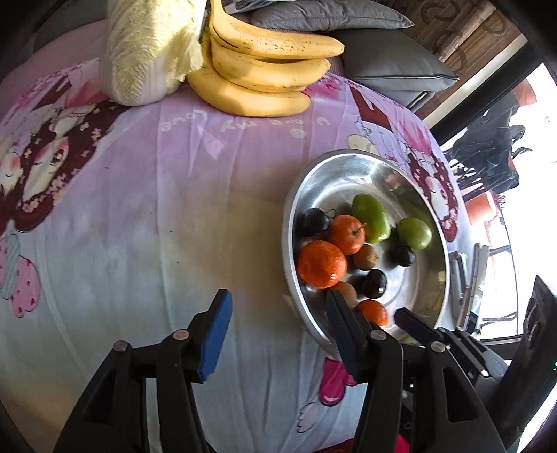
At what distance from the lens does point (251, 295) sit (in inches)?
6.47

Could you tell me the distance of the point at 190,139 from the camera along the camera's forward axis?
0.19 m

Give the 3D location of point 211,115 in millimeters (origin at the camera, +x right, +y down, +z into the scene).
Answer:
(-75, -140, 204)

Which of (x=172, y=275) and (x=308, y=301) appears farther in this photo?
(x=308, y=301)

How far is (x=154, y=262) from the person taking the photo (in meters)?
0.15

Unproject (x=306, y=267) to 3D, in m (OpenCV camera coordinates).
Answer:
(0.022, 0.021, 0.164)

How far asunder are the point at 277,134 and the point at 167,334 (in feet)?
0.74

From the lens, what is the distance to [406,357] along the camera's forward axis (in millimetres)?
65

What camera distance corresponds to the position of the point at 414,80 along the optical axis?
32.1cm

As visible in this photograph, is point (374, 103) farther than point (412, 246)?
Yes

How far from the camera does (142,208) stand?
15.6 centimetres

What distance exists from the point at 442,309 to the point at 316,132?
268 mm

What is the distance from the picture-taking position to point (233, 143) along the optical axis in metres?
0.20

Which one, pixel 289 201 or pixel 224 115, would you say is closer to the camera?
pixel 289 201

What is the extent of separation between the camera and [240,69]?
0.17m

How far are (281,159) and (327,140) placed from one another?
74 mm

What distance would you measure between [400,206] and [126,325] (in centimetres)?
32.6

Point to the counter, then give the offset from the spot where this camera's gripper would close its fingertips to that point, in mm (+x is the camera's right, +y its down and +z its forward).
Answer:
(156, 209), offset (-103, -60, 30)
